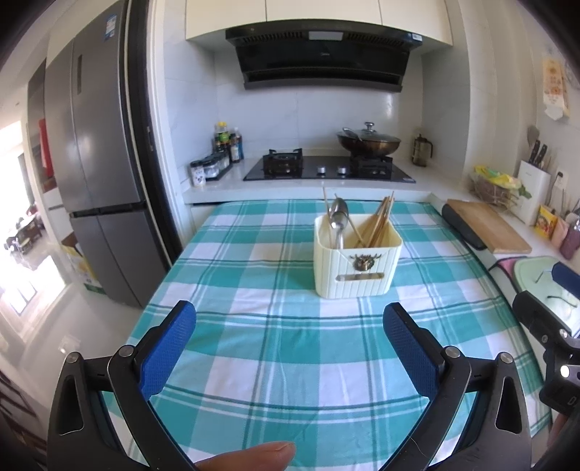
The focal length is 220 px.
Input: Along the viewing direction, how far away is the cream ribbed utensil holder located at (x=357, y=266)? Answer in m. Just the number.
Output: 0.382
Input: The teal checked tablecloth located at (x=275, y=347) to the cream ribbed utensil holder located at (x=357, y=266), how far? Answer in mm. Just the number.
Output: 201
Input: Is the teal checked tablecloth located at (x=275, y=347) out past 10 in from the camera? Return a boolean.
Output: True
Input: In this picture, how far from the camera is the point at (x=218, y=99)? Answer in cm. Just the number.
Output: 110.7
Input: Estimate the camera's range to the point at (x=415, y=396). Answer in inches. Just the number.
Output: 9.4
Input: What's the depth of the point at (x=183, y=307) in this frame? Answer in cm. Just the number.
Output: 9.9
